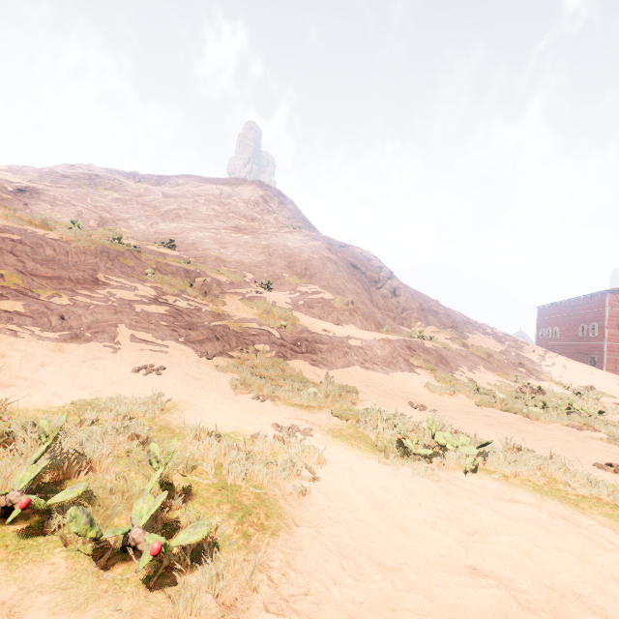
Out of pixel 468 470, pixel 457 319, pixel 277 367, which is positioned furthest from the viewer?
pixel 457 319

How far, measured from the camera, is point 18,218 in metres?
10.9

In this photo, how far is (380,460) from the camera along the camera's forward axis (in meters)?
3.42

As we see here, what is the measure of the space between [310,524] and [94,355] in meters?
6.08

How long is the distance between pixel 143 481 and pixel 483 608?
2.18 metres

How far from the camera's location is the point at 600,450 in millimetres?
5188

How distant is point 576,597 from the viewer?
1768mm

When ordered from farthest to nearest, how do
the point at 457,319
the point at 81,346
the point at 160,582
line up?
1. the point at 457,319
2. the point at 81,346
3. the point at 160,582

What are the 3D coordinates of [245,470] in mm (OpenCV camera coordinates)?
(-526, 1318, 2533)

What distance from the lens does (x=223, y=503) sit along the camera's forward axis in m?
2.21

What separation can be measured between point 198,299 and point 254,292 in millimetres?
3331

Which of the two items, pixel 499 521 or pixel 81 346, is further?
pixel 81 346

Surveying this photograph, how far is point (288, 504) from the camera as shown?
232cm

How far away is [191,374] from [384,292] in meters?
21.9

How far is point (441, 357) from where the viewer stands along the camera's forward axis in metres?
13.8

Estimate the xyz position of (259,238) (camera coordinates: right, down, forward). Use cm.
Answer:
(-353, -504, 2192)

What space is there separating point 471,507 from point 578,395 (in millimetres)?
16186

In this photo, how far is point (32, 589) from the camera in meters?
1.36

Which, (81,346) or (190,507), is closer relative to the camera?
(190,507)

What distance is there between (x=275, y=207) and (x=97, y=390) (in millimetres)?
35527

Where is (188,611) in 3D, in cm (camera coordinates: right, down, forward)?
(-53, 131, 135)

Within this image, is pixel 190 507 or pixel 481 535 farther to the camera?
pixel 481 535

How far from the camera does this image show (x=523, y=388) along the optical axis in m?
12.2
